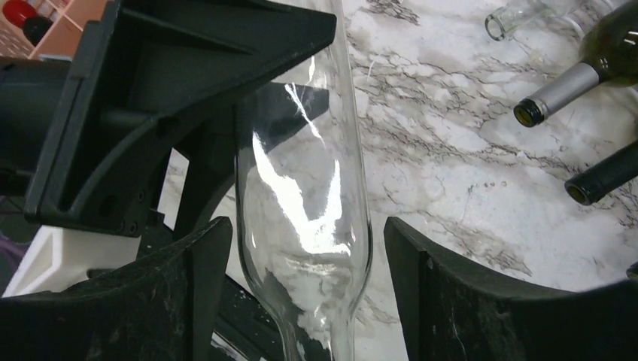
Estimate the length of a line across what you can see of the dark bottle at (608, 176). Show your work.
Physical size: about 2.6 cm
Endpoints: (600, 163), (615, 188)
Size in pixels = sqrt((615 - 600)^2 + (188 - 163)^2) = 29 px
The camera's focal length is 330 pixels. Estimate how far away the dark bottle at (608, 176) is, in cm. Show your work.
Distance = focal length * physical size / size in pixels = 330 * 2.6 / 29 = 29.6 cm
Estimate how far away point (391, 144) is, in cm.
37.7
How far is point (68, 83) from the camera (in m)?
0.109
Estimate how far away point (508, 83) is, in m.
0.362
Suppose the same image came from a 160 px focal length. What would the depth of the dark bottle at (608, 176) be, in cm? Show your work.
Distance = focal length * physical size / size in pixels = 160 * 2.6 / 29 = 14.3 cm
